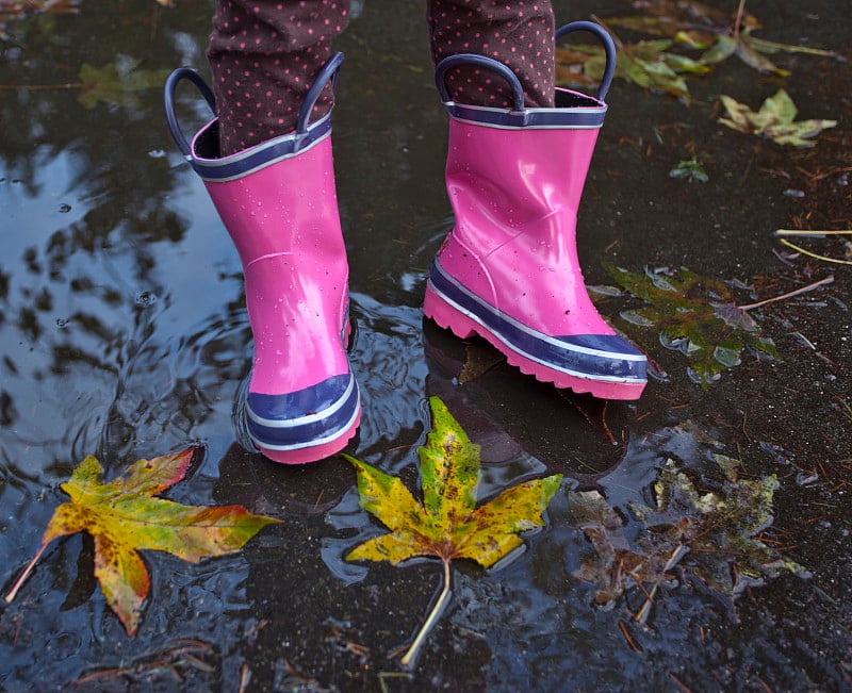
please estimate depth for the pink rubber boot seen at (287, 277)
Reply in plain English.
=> Depth: 31 in.
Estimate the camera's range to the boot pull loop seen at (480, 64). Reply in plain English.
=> Somewhere near 30 in.
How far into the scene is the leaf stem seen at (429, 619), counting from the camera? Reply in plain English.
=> 27 in from the camera.
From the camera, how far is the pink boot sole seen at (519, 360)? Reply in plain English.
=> 33 in from the camera.
